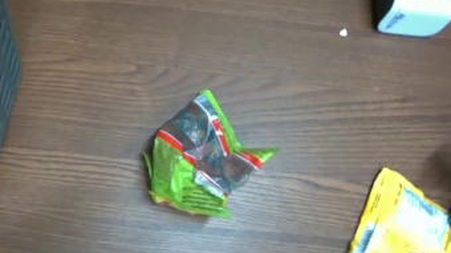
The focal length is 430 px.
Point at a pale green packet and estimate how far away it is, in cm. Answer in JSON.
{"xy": [202, 163], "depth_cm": 48.4}
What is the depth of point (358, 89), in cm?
57.2
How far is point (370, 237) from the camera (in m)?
0.513
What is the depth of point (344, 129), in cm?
55.4
